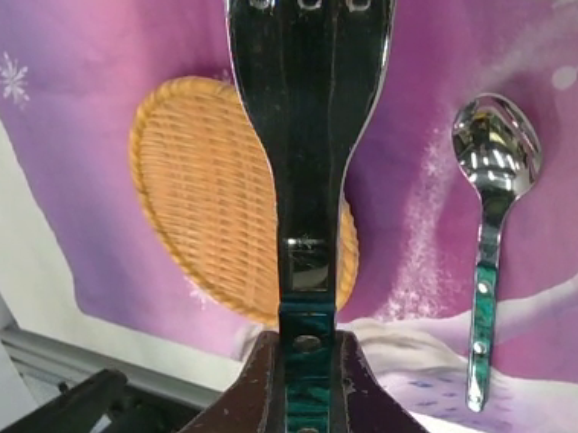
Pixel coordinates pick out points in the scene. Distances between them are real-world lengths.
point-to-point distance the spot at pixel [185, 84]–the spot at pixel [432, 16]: 6in
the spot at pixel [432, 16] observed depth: 10in
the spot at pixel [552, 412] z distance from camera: 13in
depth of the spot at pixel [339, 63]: 4in
